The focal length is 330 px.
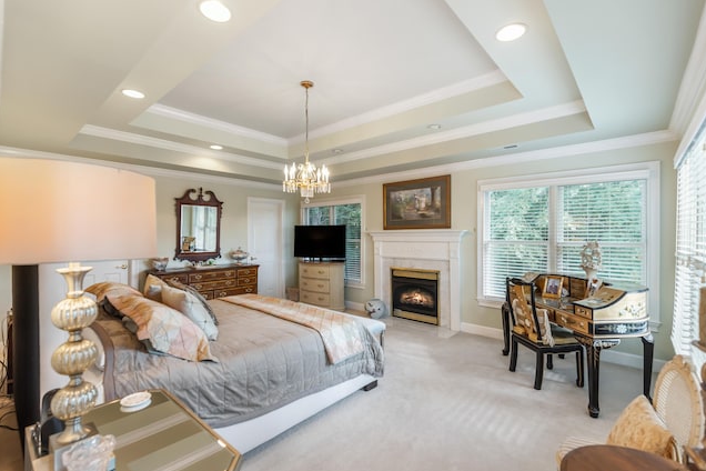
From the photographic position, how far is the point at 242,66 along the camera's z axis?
290 cm

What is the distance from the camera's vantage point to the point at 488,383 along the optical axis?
3107 millimetres

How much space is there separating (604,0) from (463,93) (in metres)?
1.90

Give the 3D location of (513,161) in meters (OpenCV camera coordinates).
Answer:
(2.06, -0.95, 4.23)

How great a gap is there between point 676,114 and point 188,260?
6.08 meters

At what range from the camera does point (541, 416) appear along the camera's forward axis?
257 centimetres

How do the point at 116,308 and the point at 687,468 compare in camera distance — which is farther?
the point at 116,308

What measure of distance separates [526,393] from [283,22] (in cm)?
358

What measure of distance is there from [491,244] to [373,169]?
1996 mm

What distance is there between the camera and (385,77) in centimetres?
309

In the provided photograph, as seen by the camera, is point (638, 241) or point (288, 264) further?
point (288, 264)

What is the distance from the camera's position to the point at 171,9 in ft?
5.21

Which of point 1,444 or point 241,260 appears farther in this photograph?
point 241,260

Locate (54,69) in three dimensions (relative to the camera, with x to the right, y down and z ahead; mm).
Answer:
(-1882, -1049, 2086)

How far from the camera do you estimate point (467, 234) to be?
4.74m

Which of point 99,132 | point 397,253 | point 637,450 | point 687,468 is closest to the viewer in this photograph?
point 687,468

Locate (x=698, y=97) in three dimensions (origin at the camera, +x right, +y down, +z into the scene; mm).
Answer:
(2260, -904, 2157)

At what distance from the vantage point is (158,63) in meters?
2.27

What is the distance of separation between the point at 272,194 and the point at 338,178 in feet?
4.97

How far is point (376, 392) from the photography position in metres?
2.94

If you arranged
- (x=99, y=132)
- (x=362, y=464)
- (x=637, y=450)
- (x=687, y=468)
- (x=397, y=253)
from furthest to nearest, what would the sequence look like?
(x=397, y=253) > (x=99, y=132) > (x=362, y=464) > (x=637, y=450) > (x=687, y=468)

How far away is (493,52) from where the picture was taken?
2.28 meters

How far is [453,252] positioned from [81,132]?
4844 mm
